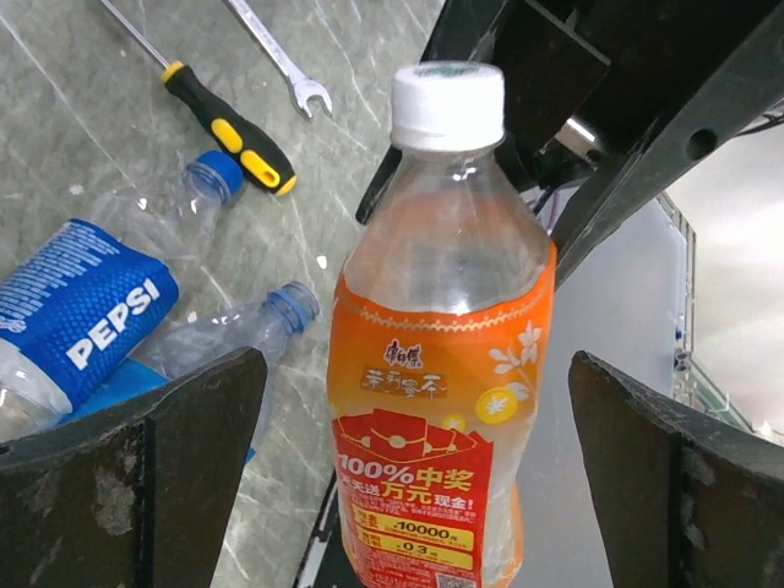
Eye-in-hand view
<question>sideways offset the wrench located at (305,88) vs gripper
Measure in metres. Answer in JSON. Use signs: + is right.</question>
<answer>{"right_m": -0.100}</answer>
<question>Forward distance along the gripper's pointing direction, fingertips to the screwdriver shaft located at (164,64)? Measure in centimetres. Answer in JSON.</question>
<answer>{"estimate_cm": 25.0}</answer>
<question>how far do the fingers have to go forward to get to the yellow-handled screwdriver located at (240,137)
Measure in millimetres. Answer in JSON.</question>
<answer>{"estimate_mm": 216}</answer>
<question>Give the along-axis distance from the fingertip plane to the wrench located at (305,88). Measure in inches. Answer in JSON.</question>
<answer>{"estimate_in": 12.1}</answer>
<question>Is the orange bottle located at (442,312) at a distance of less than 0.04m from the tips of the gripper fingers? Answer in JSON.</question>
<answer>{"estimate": true}</answer>
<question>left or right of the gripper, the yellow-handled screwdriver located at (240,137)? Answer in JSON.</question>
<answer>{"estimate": "left"}</answer>
